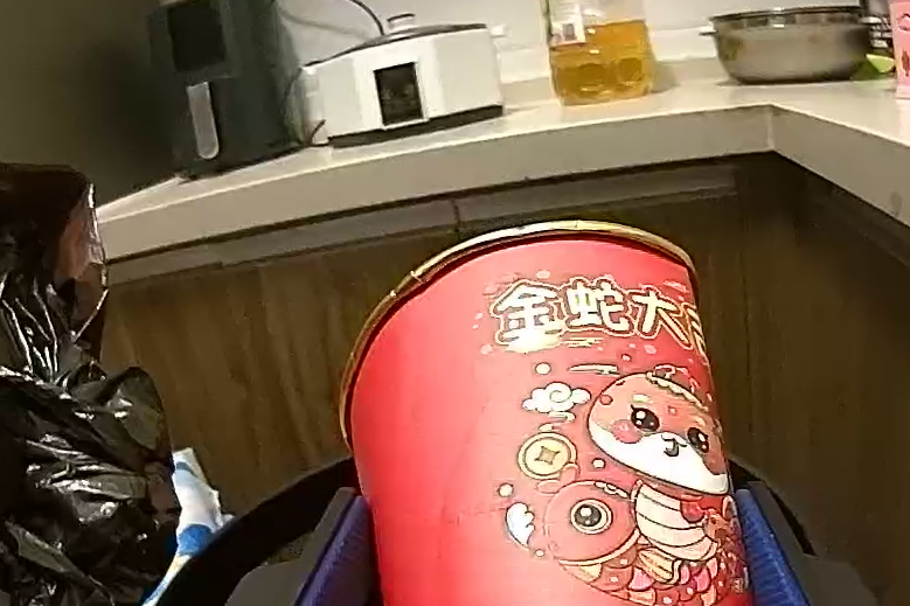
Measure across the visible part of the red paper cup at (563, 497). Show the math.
True size ≈ 5.7 cm
Endpoints: (375, 533), (728, 467)
Size in pixels = √((728 - 375)² + (533 - 467)²) = 359 px
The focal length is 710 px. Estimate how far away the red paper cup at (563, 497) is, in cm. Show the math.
Depth = focal length × true size / size in pixels = 710 × 5.7 / 359 = 11.3 cm
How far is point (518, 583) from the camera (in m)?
0.09
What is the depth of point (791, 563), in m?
0.09
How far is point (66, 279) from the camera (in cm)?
17.1
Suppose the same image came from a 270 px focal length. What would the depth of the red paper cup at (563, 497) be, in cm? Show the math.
Depth = focal length × true size / size in pixels = 270 × 5.7 / 359 = 4.3 cm
